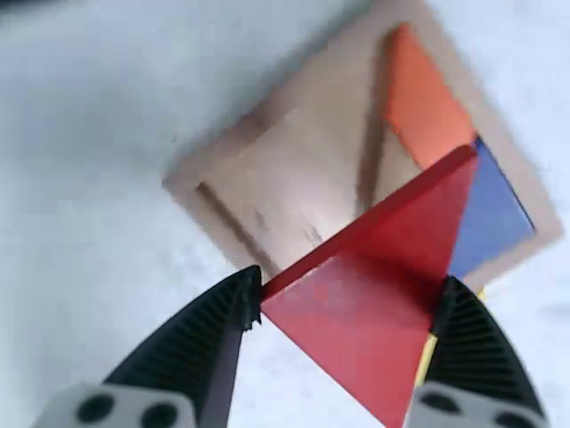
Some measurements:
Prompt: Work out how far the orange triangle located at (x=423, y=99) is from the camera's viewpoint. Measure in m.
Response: Estimated at 0.147 m.

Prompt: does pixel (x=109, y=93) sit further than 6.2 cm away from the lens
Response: Yes

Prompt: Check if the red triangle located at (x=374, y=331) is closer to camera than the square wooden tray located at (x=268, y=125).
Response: Yes

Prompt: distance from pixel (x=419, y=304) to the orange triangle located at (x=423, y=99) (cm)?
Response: Around 7.4 cm, point to point.

